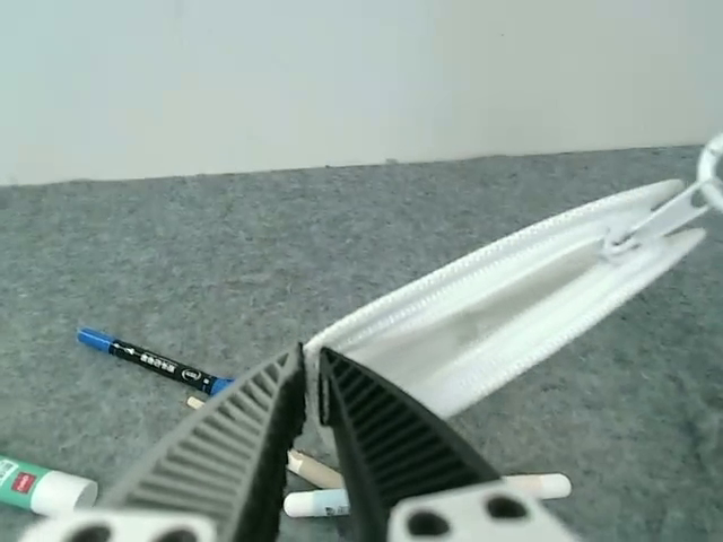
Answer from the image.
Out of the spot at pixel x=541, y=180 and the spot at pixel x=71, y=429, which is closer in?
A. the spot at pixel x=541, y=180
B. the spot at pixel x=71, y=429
B
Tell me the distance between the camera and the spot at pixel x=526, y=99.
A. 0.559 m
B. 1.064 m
A
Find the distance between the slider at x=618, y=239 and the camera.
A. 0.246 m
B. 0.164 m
B
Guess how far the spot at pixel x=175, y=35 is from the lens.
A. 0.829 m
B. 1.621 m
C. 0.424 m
C
